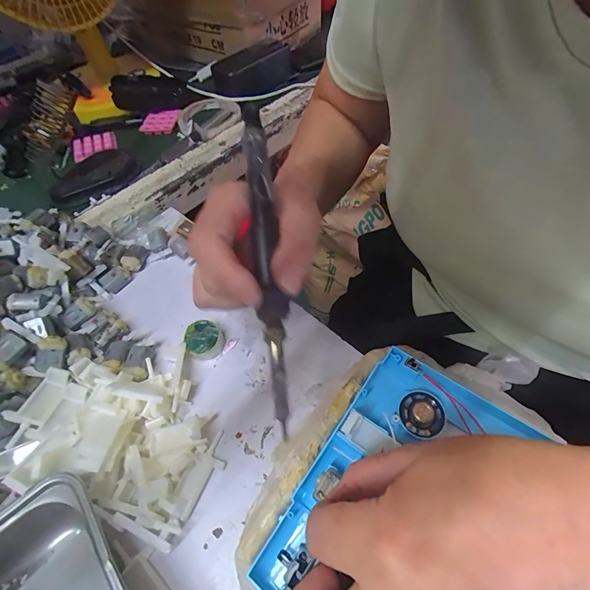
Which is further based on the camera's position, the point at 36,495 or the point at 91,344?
the point at 91,344

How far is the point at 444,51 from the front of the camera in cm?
19.2

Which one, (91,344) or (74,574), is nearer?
(74,574)

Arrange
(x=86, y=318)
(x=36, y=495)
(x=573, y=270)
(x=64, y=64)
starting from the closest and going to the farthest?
(x=573, y=270)
(x=36, y=495)
(x=86, y=318)
(x=64, y=64)

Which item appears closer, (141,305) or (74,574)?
(74,574)

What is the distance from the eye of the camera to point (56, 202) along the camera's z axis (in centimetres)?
39.9

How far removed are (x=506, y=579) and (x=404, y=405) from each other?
121 millimetres

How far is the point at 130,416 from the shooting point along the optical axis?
9.65 inches

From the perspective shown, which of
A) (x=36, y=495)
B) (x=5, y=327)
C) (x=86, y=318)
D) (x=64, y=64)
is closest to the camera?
(x=36, y=495)

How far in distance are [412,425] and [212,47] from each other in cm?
66.0

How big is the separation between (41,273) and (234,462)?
23.5cm

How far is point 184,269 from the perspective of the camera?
0.35 metres

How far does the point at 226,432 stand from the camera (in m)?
0.26

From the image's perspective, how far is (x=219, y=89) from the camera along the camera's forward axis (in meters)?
0.52

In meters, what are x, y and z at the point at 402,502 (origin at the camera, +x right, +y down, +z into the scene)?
(0.039, 0.076, 0.121)

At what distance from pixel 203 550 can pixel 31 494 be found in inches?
4.46

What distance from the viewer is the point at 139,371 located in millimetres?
275

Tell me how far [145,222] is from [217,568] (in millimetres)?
334

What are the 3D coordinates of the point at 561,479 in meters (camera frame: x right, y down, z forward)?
(0.095, 0.066, 0.118)

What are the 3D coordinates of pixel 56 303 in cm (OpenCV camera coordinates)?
(-20.9, 0.8, 29.0)

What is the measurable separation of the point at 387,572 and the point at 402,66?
0.922 feet

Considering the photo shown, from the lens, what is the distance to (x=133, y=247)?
352 mm

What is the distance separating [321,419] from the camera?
219 millimetres
